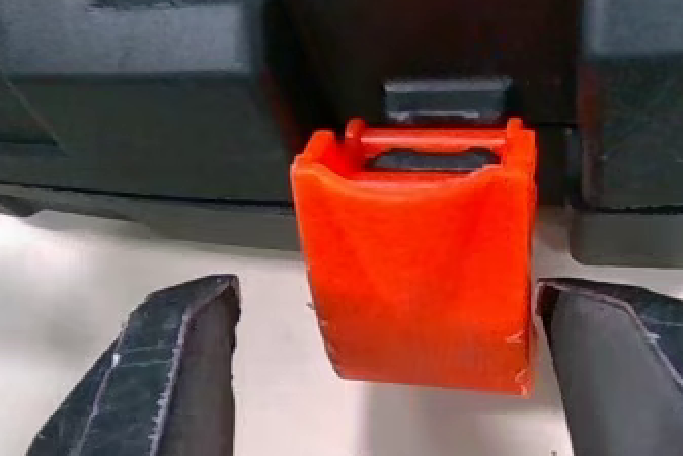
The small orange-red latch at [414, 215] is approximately 2.6 centimeters in width.
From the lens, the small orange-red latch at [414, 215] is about 9.0 centimeters away.
